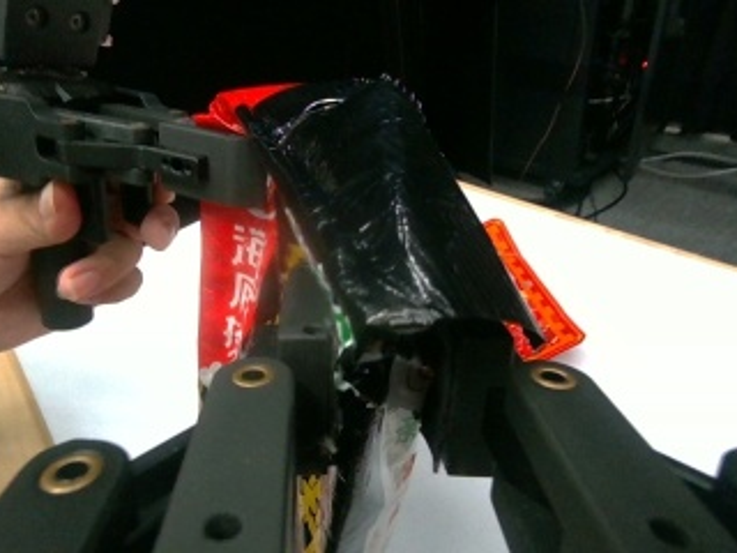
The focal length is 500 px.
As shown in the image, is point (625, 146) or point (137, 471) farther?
point (625, 146)

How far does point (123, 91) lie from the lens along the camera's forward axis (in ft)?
0.677

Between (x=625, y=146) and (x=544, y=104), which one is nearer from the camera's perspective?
(x=544, y=104)

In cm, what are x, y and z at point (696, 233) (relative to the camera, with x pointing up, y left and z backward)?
(12.6, -96.3, -156.2)

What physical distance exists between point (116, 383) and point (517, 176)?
1537 mm

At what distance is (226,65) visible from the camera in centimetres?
123.7

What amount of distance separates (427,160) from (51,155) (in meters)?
0.137

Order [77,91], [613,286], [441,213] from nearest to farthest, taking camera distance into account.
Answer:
[441,213]
[77,91]
[613,286]

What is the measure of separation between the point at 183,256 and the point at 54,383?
197 mm

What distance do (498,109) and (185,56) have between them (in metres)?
0.936

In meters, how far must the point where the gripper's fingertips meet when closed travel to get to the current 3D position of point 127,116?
0.135

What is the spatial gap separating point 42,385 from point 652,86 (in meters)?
1.634

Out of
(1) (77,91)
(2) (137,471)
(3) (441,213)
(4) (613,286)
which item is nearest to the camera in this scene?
(2) (137,471)

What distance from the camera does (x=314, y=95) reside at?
126 millimetres

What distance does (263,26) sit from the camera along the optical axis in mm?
1272

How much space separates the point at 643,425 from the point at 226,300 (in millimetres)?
285

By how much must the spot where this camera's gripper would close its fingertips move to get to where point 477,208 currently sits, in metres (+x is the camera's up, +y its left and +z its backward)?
(0.083, -0.124, -0.467)

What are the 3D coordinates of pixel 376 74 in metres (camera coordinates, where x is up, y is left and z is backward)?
(0.651, -0.023, -1.621)

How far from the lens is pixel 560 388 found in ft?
0.234

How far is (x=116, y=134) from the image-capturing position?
0.162m

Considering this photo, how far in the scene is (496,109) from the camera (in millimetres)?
1583

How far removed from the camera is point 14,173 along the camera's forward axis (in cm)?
16.8

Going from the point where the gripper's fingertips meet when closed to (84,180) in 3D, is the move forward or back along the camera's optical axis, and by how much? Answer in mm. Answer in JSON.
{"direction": "forward", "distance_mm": 52}

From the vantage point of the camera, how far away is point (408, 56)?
1528mm

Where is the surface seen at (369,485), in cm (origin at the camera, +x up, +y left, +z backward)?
(-3.7, 0.0, -9.0)

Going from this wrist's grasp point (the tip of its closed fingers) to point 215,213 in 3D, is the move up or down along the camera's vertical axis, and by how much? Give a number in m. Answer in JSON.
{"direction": "up", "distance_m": 0.029}

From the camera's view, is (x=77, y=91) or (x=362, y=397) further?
(x=77, y=91)
